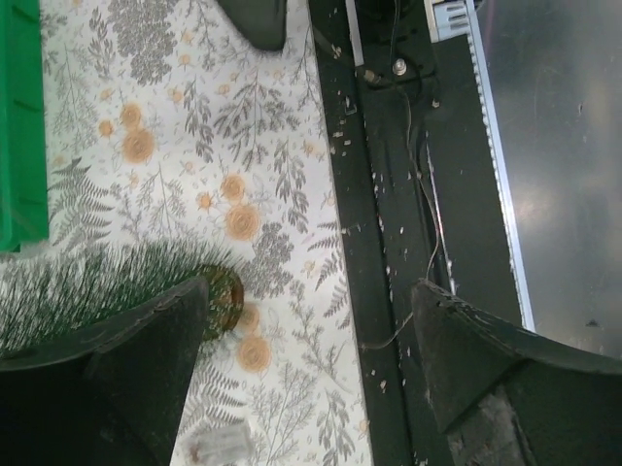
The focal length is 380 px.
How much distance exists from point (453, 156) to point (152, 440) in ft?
1.193

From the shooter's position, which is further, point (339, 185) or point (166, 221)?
point (166, 221)

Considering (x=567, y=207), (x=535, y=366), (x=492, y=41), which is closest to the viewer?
(x=535, y=366)

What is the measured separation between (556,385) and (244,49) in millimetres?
471

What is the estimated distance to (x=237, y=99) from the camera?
0.443m

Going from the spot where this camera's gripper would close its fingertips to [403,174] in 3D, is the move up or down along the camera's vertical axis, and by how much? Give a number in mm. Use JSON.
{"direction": "up", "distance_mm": 84}

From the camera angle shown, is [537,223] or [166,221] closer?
[537,223]

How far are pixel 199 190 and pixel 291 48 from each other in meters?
0.196

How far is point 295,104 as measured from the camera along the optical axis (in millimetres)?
427

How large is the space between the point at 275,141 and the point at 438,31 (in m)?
0.207

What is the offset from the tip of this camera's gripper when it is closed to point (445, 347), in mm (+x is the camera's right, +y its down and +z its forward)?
(41, 13, -38)

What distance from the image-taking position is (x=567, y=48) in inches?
14.39

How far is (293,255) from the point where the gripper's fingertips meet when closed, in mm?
267

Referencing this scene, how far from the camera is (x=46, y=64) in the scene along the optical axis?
511 mm

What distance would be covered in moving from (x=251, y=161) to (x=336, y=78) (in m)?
0.136

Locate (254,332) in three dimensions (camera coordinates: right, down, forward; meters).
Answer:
(-0.064, 0.106, 0.419)

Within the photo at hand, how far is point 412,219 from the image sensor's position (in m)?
0.389

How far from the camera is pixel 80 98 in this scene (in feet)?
1.624

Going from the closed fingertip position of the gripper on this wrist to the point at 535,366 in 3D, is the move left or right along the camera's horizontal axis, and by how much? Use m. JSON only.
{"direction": "right", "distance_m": 0.041}

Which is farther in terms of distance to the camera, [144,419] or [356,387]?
[356,387]

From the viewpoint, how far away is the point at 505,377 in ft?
0.251

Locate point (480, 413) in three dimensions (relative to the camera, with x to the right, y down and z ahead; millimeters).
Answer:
(39, 41, 88)

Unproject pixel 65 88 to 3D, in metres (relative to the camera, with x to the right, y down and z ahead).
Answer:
(-0.330, -0.198, 0.501)

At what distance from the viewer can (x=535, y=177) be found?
0.363 meters

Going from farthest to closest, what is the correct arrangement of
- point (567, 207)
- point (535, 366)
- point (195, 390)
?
1. point (195, 390)
2. point (567, 207)
3. point (535, 366)

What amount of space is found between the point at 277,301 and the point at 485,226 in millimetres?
228

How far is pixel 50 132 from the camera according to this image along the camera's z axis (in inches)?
19.78
